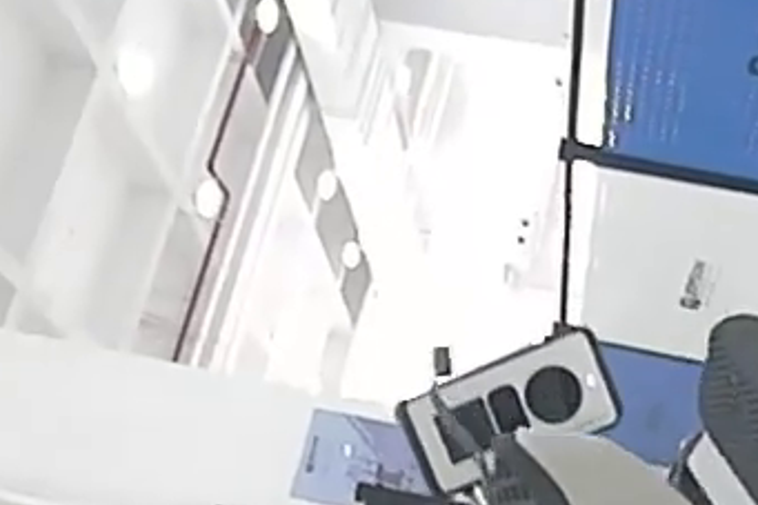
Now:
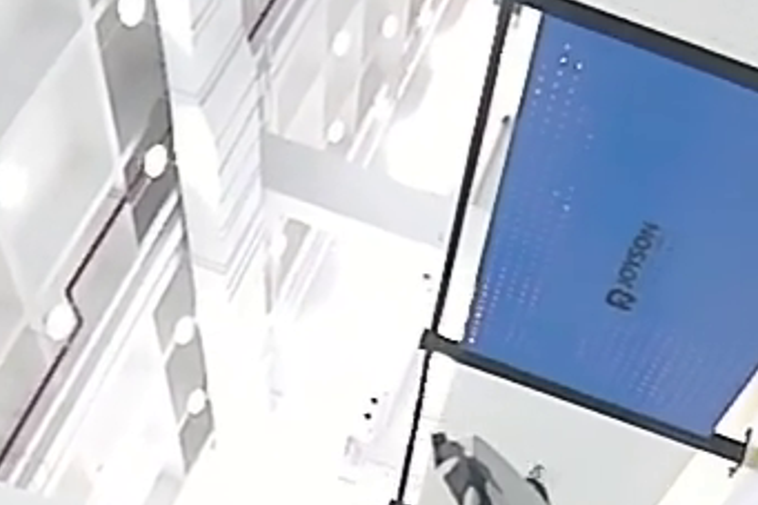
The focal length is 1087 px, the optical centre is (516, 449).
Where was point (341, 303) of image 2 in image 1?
[475, 126]
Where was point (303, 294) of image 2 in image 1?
[436, 125]
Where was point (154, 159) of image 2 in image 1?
[265, 13]
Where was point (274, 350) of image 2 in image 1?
[417, 188]
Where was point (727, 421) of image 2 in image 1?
out of view
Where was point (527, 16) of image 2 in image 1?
out of view
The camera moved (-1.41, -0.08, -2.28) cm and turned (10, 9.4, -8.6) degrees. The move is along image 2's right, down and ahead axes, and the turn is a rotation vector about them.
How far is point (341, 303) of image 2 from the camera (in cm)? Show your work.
In image 1: (475, 126)
Lens distortion: small
With the camera's turn undone = (475, 126) rotated by (-10, -9.4, 8.6) degrees = (333, 305)
Disparity in x = 333 - 341 = -8 px, too small to triangulate
Depth by eye: about 564.9 cm
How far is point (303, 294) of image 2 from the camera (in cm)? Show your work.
In image 1: (436, 125)
Lens distortion: small
With the camera's turn undone = (436, 125) rotated by (-10, -9.4, 8.6) degrees = (295, 297)
Disparity in x = 295 - 303 = -8 px, too small to triangulate
Depth by eye: about 565.7 cm
